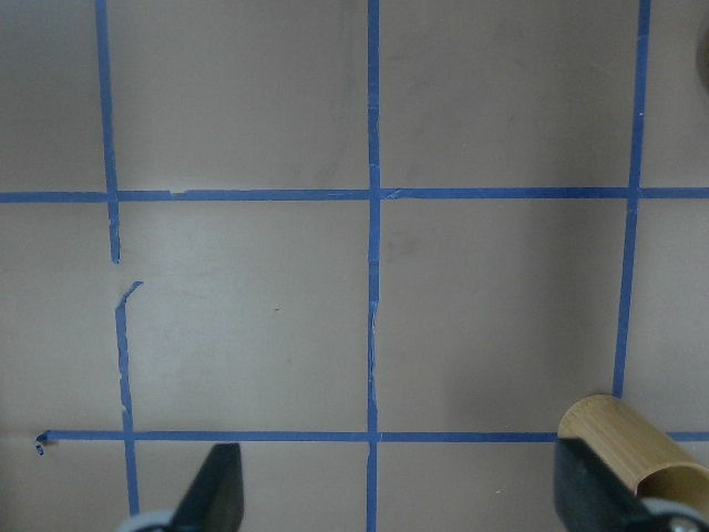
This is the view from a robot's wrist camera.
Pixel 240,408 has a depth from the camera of 51.2 centimeters.
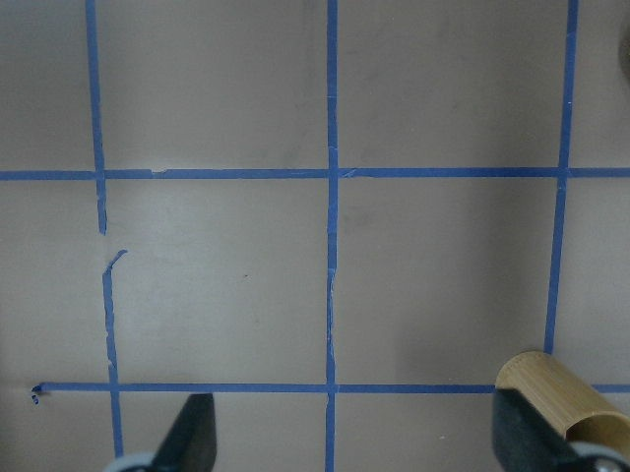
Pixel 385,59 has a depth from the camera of 46.0 centimeters.
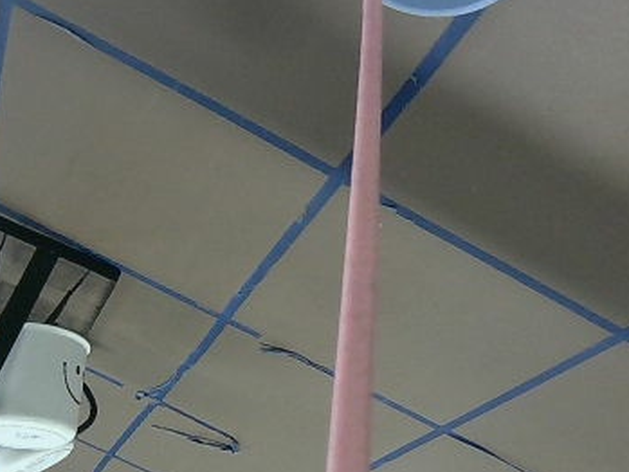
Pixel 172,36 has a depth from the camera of 51.4 centimeters.
